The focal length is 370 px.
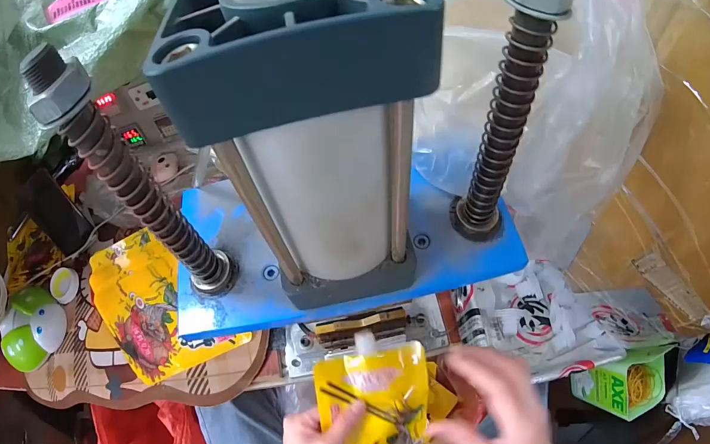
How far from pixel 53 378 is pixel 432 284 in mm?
631

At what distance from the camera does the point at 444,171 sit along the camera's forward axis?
0.23m

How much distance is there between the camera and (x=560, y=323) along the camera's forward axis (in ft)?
1.28

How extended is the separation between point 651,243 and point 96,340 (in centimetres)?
70.4

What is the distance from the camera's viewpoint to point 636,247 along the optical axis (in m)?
0.24

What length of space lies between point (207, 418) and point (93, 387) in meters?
0.19

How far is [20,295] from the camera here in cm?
44.1

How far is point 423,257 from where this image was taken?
0.23 m

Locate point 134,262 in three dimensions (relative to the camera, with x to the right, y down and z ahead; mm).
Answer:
(-301, 52, 434)

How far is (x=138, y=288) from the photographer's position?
0.42 meters

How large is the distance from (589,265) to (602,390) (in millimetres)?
249

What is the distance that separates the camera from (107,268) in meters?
0.42

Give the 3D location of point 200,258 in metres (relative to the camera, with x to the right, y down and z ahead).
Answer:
(-0.092, 0.021, 0.205)

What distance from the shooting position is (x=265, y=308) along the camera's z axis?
221 millimetres

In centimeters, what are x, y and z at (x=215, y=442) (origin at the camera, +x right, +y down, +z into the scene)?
(-20.2, 32.1, 43.6)

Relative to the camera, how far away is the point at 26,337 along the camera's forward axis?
1.359 feet
